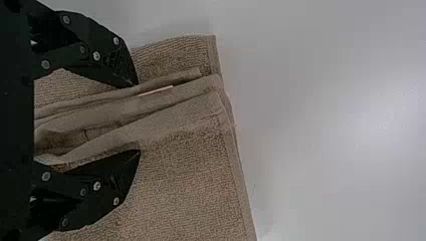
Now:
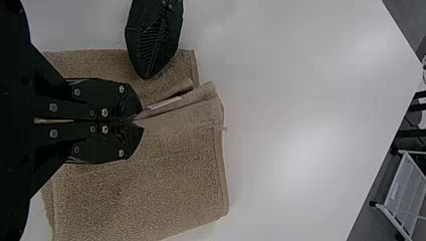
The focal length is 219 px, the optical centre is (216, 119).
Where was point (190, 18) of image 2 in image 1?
out of view
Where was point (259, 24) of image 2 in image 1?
out of view
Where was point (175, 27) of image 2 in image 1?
out of view
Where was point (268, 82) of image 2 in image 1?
out of view
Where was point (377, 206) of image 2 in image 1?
out of view
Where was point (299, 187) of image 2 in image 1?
out of view
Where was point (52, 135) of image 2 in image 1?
on the gripper
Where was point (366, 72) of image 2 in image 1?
out of view
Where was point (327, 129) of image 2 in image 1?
out of view
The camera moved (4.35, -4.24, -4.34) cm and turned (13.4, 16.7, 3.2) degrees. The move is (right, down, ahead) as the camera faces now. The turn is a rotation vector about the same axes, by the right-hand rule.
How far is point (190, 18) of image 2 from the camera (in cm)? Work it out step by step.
Same point in image 1: out of view, so can't triangulate
Depth by eye ≈ 31.5 cm
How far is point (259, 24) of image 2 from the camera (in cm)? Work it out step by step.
Same point in image 1: out of view, so can't triangulate
Depth by eye ≈ 36.6 cm
